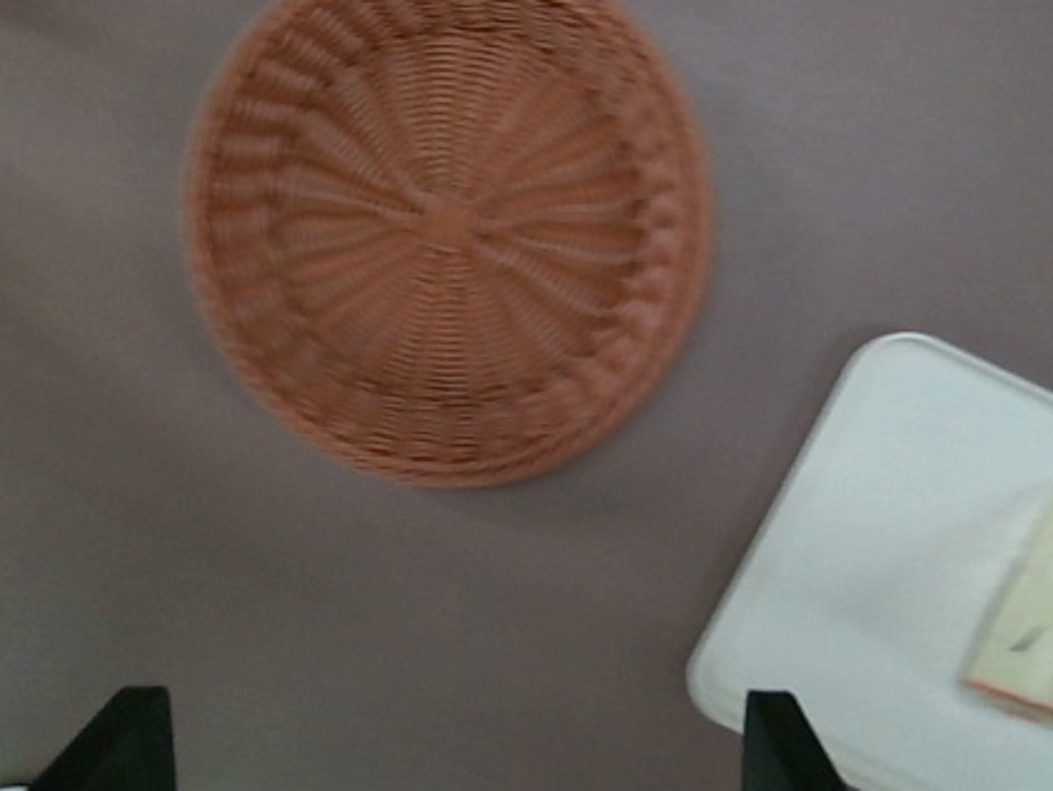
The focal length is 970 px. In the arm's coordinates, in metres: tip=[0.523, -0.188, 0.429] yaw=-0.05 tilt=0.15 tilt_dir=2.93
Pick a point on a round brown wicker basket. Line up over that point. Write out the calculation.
Round brown wicker basket: pixel (450, 183)
Where the gripper would land: (611, 387)
Offset right in the image ~ -0.095 m
Offset up in the image ~ 0.113 m
Image right, in the arm's axes = (cos(yaw), sin(yaw)) = (cos(-0.05), sin(-0.05)) = (0.999, -0.050)
Image up, in the arm's axes = (-sin(yaw), cos(yaw)) = (0.050, 0.999)
Move = offset right * image right + offset up * image up = -0.095 * (0.999, -0.050) + 0.113 * (0.050, 0.999) = (-0.089, 0.118) m
New position = tip + move = (0.523, -0.188) + (-0.089, 0.118) = (0.434, -0.070) m
Distance to move = sqrt((-0.089)**2 + 0.118**2) = 0.148 m
Lined up to begin with (within 0.02 m)? 0.148 >= 0.02, so no
